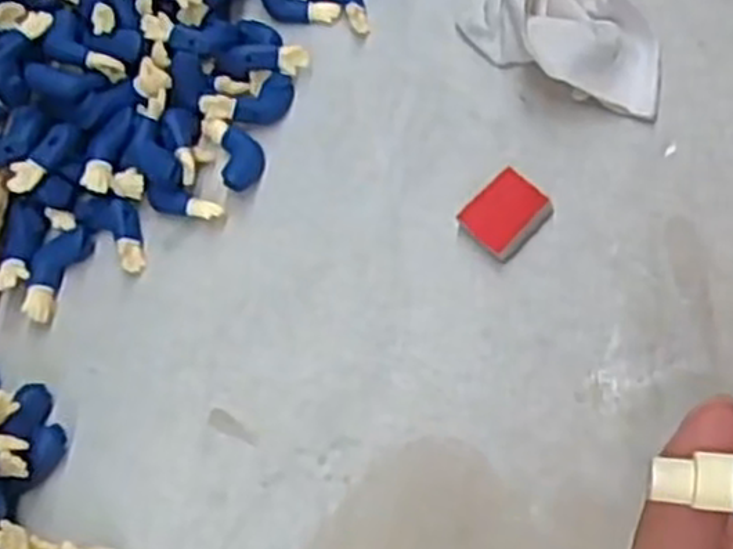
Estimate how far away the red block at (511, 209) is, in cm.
28.2
